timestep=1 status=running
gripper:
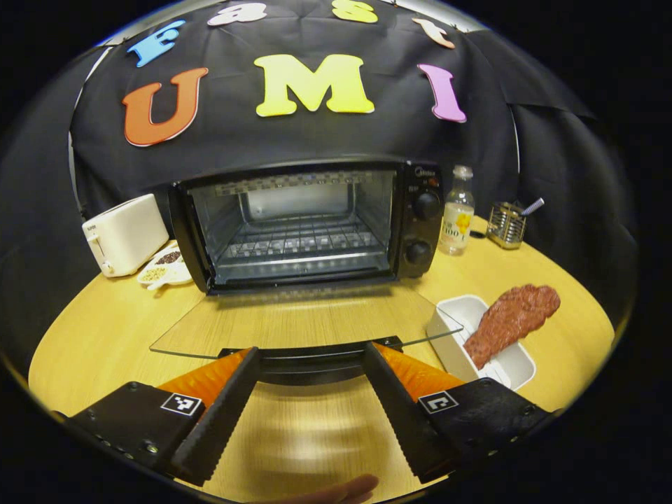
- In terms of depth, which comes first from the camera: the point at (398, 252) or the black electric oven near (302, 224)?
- the point at (398, 252)
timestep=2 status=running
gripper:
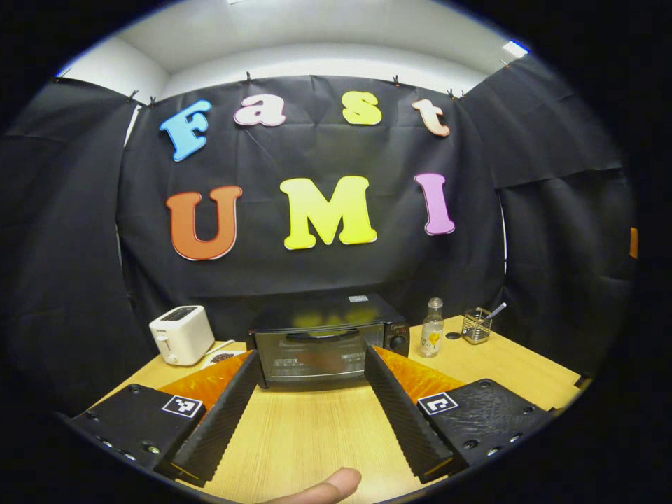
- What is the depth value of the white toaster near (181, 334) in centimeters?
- about 46.6 centimetres
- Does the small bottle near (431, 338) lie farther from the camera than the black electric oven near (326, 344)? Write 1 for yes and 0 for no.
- 1
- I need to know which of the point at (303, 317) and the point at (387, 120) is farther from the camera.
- the point at (387, 120)
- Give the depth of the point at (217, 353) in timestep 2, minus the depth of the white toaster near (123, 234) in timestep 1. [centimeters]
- 26.3 centimetres
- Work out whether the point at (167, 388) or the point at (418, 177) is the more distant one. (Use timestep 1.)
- the point at (418, 177)
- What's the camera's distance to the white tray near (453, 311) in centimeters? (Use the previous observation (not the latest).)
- about 23.4 centimetres
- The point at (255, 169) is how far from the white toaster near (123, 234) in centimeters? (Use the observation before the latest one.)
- about 37.8 centimetres
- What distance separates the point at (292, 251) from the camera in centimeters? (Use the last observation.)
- about 80.3 centimetres
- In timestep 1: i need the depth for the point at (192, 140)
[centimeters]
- about 46.7 centimetres
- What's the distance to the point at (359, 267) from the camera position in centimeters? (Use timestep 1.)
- about 30.9 centimetres
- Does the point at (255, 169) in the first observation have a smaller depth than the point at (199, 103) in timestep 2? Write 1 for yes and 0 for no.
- 1
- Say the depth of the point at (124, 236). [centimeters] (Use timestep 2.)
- about 59.7 centimetres
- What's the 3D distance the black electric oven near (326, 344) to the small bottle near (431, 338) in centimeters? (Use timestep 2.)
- about 28.5 centimetres
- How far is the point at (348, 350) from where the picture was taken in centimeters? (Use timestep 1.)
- about 14.8 centimetres
